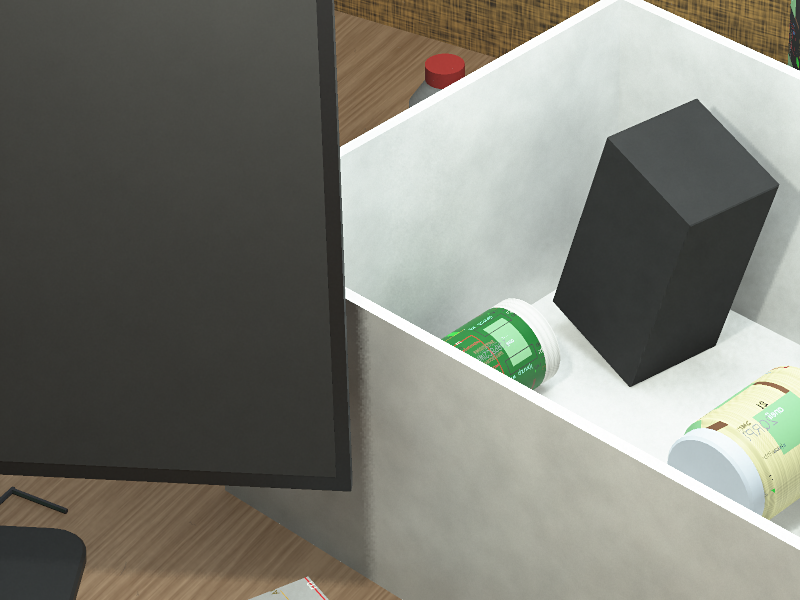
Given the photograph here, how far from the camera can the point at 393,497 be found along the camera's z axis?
7.177 ft

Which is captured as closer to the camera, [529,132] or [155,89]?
[155,89]

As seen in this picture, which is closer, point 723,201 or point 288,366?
point 288,366

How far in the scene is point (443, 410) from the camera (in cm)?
210.7

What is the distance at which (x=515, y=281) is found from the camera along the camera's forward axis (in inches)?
97.15

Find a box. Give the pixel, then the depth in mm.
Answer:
(664, 241), 2310 mm

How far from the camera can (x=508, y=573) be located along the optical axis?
2.133 metres

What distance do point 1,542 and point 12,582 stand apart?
43 mm

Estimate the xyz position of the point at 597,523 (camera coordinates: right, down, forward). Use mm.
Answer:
(118, 133, 2045)

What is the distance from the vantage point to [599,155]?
248.2cm

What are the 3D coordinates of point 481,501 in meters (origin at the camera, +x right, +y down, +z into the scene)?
(0.050, 0.125, 2.120)

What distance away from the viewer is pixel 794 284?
242.3cm

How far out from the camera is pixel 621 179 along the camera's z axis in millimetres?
2324

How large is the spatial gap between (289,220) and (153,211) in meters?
0.081

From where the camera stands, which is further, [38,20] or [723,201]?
[723,201]

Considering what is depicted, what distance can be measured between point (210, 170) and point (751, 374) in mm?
567

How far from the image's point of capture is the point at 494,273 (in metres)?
2.445

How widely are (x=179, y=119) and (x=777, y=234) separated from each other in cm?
58.7
